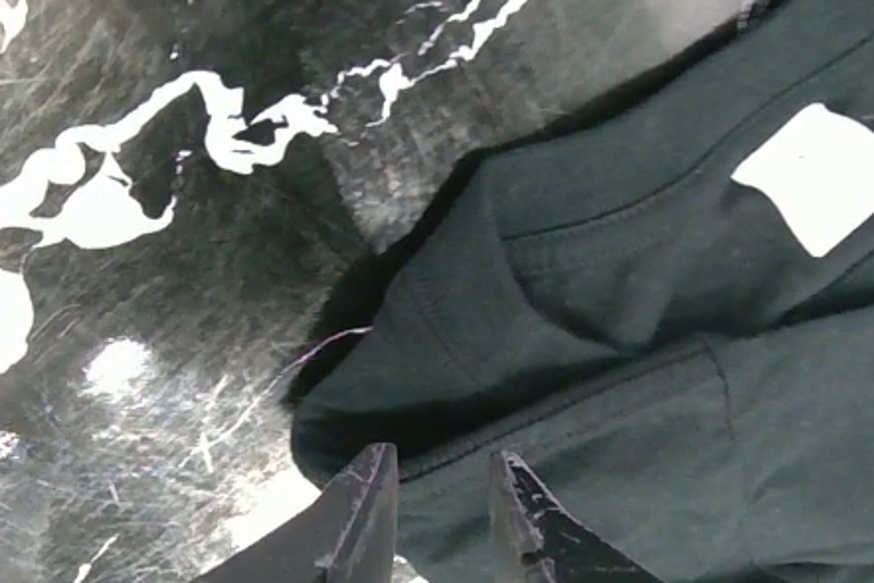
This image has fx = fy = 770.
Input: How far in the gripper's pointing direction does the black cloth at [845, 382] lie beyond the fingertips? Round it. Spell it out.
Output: five centimetres
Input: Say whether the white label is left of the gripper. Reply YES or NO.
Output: NO
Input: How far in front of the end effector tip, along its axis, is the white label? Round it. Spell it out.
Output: seven centimetres
